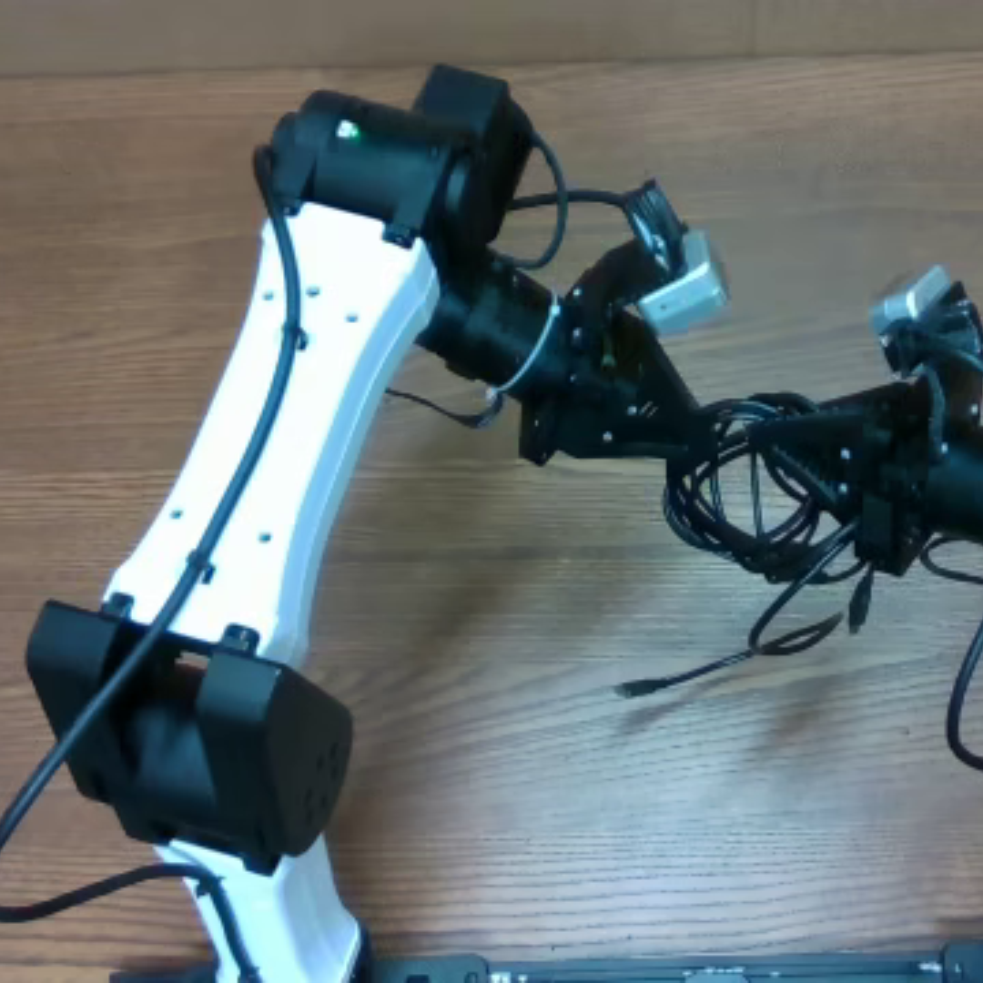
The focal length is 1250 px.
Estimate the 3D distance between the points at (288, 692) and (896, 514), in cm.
29.0
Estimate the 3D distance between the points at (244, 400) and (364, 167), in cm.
10.7
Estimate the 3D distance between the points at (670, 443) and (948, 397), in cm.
14.4
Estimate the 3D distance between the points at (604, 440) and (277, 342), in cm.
20.5
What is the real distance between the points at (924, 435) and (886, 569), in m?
0.067
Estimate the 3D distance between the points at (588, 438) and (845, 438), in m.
0.128
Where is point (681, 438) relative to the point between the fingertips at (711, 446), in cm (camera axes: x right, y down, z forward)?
-1.6, -0.4, -0.4
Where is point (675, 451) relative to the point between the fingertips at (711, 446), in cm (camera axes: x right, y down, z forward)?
-1.9, 0.3, -0.8
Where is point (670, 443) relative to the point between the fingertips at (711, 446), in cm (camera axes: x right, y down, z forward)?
-2.2, -0.1, -1.2
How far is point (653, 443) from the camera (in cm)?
65.1
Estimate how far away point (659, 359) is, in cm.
63.6
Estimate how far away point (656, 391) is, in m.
0.622
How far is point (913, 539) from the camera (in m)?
0.607
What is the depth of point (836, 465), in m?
0.660
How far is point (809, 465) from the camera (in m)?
0.656
